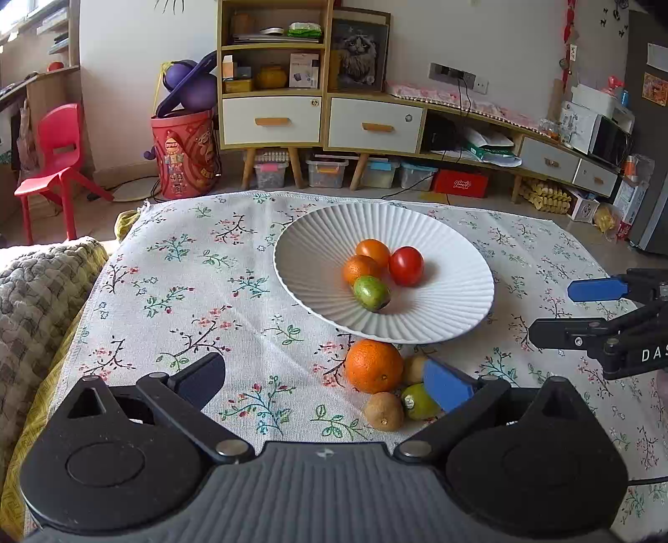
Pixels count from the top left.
check: width of the smooth orange fruit located at (374, 364) < 8 cm?
[A] No [B] Yes
-> B
Camera-wise, the smooth orange fruit located at (374, 364) or the red bucket located at (182, 136), which is closer?
[A] the smooth orange fruit [B] the red bucket
-> A
Jaw opening for the red tomato located at (407, 262)?
[A] 1.9 cm [B] 1.1 cm [C] 3.4 cm [D] 6.1 cm
-> C
